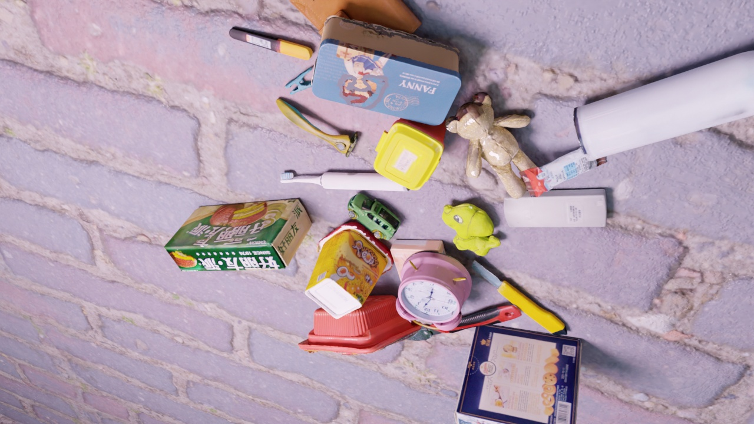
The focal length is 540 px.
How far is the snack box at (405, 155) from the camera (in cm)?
71.8
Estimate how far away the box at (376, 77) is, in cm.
64.8
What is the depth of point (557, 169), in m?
0.673
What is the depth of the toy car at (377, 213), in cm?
85.4
